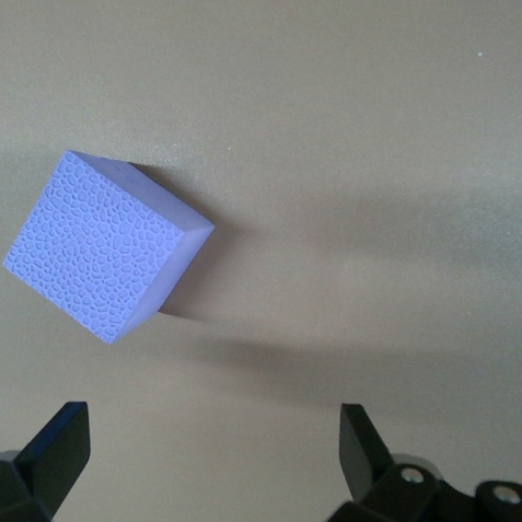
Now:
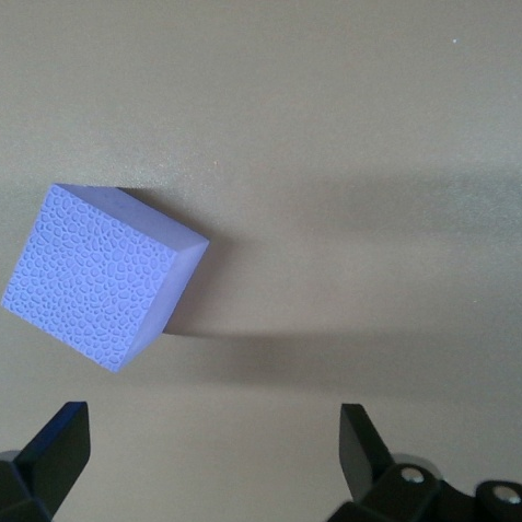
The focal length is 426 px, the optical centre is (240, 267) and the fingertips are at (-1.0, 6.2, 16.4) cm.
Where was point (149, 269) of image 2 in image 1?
[154, 246]
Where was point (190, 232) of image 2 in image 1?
[197, 215]
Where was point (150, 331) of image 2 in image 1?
[148, 307]
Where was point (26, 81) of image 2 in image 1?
[49, 45]
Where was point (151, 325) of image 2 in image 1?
[149, 301]
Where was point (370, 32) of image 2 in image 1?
[397, 35]
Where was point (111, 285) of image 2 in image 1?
[114, 257]
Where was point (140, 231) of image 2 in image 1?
[149, 207]
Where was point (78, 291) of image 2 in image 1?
[81, 260]
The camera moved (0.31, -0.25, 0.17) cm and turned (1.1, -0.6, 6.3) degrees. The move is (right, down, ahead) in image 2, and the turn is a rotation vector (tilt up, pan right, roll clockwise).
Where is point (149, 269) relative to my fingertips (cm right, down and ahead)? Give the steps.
Match in image 1: (154, 246)
Lens distortion: small
With the camera's turn undone = (154, 246) rotated by (-1.1, 0.6, -6.3) degrees = (157, 264)
Shift in x = 157 - 149 = 8 px, too small to triangulate
Depth by eye: about 16.9 cm
Right of the camera = (x - centre x) * depth / focal length = (149 - 240) * 16.9 / 426 = -3.6 cm
Down from the camera = (y - centre y) * depth / focal length = (269 - 267) * 16.9 / 426 = 0.1 cm
Offset = (right, down, depth) - fingertips = (-3.6, 0.1, 16.9) - (-1.0, 6.2, 16.4) = (-2.6, -6.1, 0.5) cm
Would the fingertips close on that exact spot? no
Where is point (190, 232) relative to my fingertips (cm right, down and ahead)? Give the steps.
Match in image 1: (197, 215)
Lens distortion: small
With the camera's turn undone = (197, 215) rotated by (-1.1, 0.6, -6.3) degrees = (197, 228)
Shift in x = 197 - 190 = 7 px, too small to triangulate
Depth by eye: about 21.7 cm
Right of the camera = (x - centre x) * depth / focal length = (190 - 240) * 21.7 / 426 = -2.5 cm
Down from the camera = (y - centre y) * depth / focal length = (232 - 267) * 21.7 / 426 = -1.8 cm
Offset = (right, down, depth) - fingertips = (-2.5, -1.8, 21.7) - (-1.0, 6.2, 16.4) = (-1.5, -8.0, 5.3) cm
Would the fingertips close on that exact spot? no
